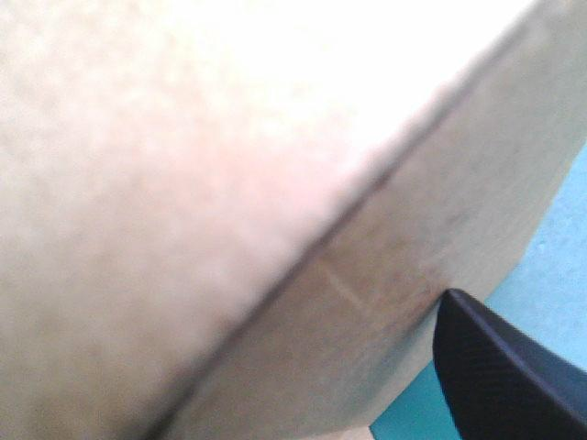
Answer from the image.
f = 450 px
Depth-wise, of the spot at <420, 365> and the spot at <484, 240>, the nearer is the spot at <484, 240>.
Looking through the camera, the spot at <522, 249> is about 18.0 centimeters away.
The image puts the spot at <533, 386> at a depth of 7.7 centimeters.
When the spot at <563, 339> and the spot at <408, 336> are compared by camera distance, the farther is the spot at <563, 339>.
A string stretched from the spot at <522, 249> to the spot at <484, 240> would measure 8.3 centimeters.
